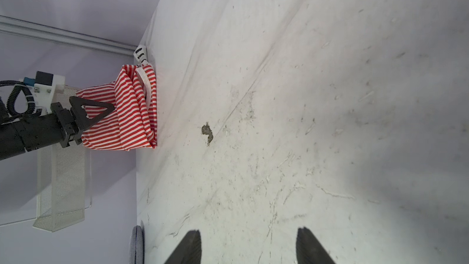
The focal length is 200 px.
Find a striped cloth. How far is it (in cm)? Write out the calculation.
Pixel: (127, 130)
Edges: (116, 80), (118, 149)
Size in pixels = √((118 − 116)² + (149 − 80)²) = 69 px
Real size ≈ 14.9 cm
Depth = focal length × real size / size in pixels = 200 × 14.9 / 69 = 43.2 cm
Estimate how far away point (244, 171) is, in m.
0.191
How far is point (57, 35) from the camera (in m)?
0.568
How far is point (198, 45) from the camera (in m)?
0.274
